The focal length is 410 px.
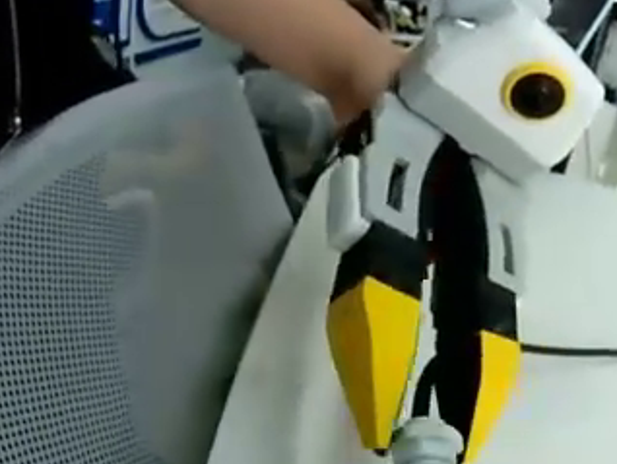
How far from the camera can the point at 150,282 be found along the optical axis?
0.743ft

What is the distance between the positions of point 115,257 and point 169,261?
0.139ft

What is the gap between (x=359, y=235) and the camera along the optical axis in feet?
0.442

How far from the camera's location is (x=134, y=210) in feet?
0.744

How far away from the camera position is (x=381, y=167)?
0.475ft

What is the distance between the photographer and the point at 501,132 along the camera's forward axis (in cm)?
15.3

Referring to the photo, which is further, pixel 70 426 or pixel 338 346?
pixel 70 426

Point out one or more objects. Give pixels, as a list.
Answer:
- white mesh chair (4,362)

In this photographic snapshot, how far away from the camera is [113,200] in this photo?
0.702 ft

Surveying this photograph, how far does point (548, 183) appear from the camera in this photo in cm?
53.4

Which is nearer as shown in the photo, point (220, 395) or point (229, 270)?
point (220, 395)

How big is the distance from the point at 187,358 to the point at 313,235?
0.582ft

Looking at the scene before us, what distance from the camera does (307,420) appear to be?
0.213 m

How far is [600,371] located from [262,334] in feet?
0.809

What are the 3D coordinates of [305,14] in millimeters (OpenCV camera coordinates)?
(-10, -152, 261)

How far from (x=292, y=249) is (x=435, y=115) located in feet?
0.706

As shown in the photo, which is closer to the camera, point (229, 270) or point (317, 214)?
point (229, 270)

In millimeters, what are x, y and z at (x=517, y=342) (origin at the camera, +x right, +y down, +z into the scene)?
(75, 40, 131)
